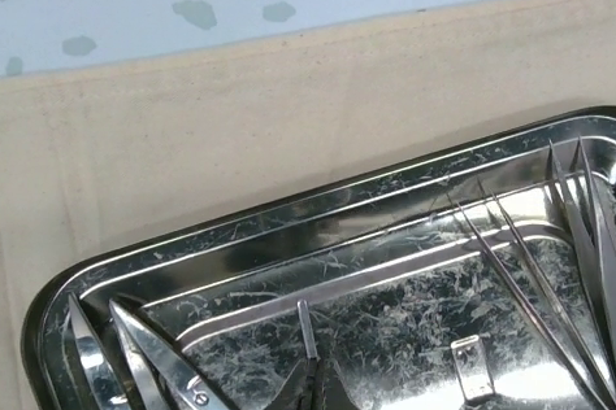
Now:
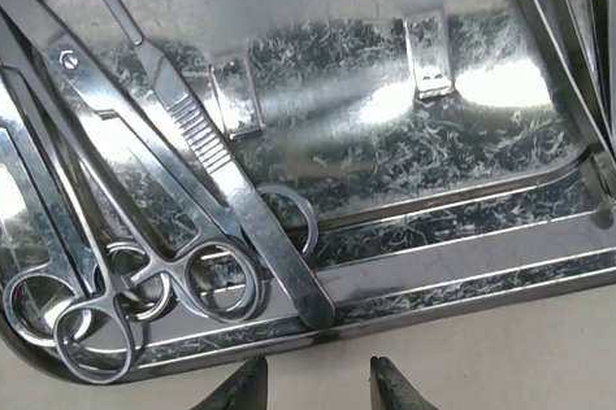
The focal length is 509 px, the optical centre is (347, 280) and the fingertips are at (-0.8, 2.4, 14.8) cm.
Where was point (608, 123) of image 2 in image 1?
out of view
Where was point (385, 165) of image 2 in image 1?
out of view
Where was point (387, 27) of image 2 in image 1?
[438, 356]
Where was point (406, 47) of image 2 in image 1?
[454, 368]
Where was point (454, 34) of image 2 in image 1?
[490, 355]
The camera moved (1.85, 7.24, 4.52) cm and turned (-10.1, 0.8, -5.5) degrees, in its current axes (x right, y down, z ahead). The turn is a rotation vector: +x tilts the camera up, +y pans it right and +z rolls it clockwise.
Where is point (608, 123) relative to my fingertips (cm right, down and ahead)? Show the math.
Same point in image 1: out of view, so can't triangulate
Depth by eye ≈ 15.7 cm
Right of the camera ≈ 8.2 cm
Down from the camera ≈ -4.9 cm
From the fingertips = (right, down, depth) - fingertips = (8.2, -4.9, 15.7) - (-0.8, 2.4, 14.8) = (9.0, -7.3, 0.9) cm
Between the fingers? no
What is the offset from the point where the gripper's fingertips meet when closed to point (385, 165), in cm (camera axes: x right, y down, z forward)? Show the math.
Same point in image 1: out of view, so can't triangulate
Depth by eye ≈ 16.0 cm
Right of the camera = (x - centre x) × depth / focal length = (385 - 347) × 16.0 / 509 = 1.2 cm
Down from the camera = (y - centre y) × depth / focal length = (165 - 280) × 16.0 / 509 = -3.6 cm
From the fingertips = (right, down, depth) - fingertips = (1.2, -3.6, 16.0) - (-0.8, 2.4, 14.8) = (2.0, -6.0, 1.2) cm
Between the fingers? no
